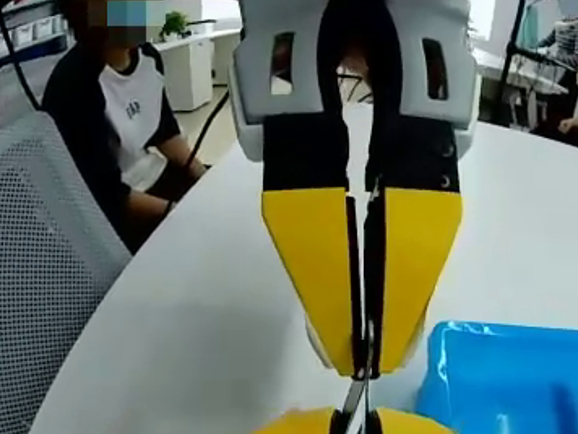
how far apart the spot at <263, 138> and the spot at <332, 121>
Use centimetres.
1.9 centimetres
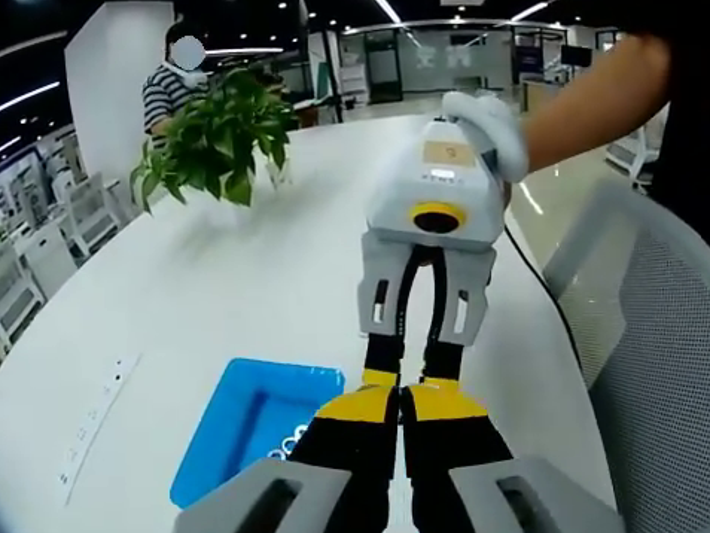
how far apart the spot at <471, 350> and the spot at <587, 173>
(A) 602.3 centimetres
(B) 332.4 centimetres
(B) 332.4 centimetres
